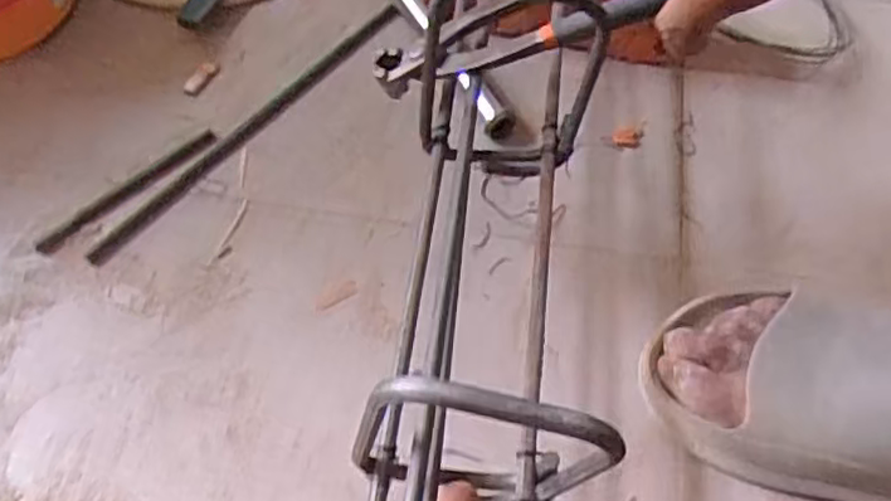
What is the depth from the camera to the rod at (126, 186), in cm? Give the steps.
Edge pixels: (36, 251), (211, 130)
Real span parallel to the image plane ≈ 14.7 cm
Apparent span = √((211 - 36)² + (251 - 130)²) = 213 px
Focal length ≈ 810 px
Distance from the camera = focal length × real span / apparent span = 810 × 14.7 / 213 = 55.9 cm
